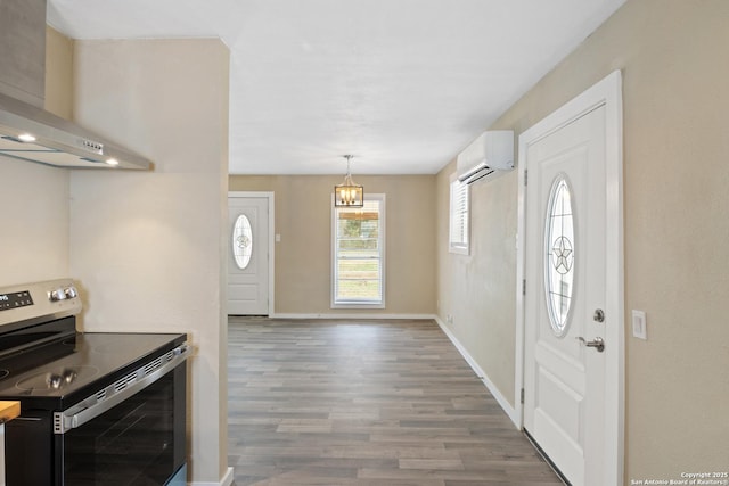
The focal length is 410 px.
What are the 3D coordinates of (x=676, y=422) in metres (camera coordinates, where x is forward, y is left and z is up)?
(1.47, -1.13, -0.65)

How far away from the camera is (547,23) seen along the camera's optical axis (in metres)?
1.96

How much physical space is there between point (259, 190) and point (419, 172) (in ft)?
8.83

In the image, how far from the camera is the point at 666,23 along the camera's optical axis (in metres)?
1.51

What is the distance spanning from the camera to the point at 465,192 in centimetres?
488

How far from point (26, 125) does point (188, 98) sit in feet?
3.16

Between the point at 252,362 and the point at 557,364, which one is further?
the point at 252,362

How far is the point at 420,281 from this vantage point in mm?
6863

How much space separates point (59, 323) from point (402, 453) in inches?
82.3

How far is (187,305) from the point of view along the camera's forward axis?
7.00 feet

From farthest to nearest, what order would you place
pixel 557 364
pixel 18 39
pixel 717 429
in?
1. pixel 557 364
2. pixel 18 39
3. pixel 717 429

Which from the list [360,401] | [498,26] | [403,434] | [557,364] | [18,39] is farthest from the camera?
[360,401]

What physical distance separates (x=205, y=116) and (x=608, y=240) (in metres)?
2.06

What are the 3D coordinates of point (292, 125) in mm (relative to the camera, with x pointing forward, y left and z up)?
(3770, 672, 1091)

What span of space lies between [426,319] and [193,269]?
5.18 meters

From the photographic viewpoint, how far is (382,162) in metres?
5.62

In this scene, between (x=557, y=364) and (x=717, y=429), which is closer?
(x=717, y=429)

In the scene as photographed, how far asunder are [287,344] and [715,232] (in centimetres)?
472

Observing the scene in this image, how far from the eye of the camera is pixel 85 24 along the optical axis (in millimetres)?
1991

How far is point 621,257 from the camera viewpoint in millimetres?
1760

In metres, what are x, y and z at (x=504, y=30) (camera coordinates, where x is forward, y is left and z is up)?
(2.03, -0.70, 1.06)

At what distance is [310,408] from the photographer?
3326 mm

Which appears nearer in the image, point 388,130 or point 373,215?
point 388,130
